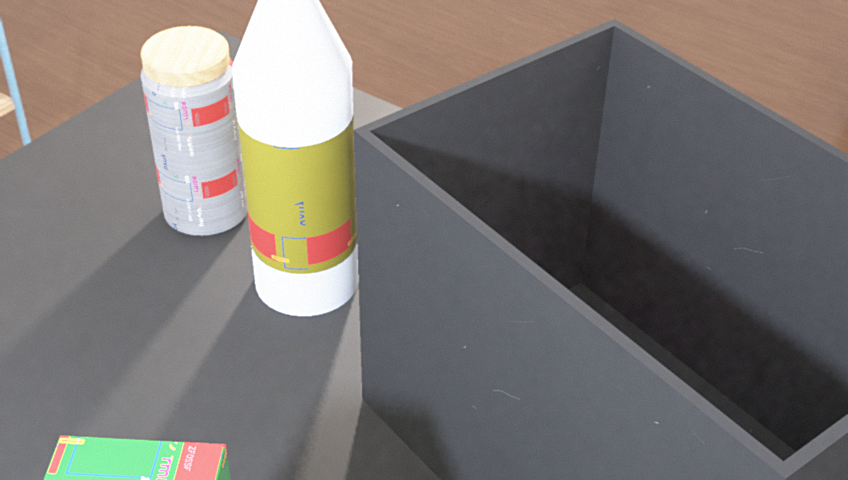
What distance is the jar @ (194, 129) from the camera at in millimeters?
858mm

The point at (424, 409) closer than the point at (147, 144)?
yep

How far back from the lens is the point at (729, 92) in millimeters?
694mm

Tell me the distance from the camera to the point at (710, 200). In millimeters, please.
742mm

From the camera, how far is the point at (320, 222) in millimeters?
812mm

Please tell me the depth of the point at (761, 353) as seen from the camera. In millimeters, please.
760mm

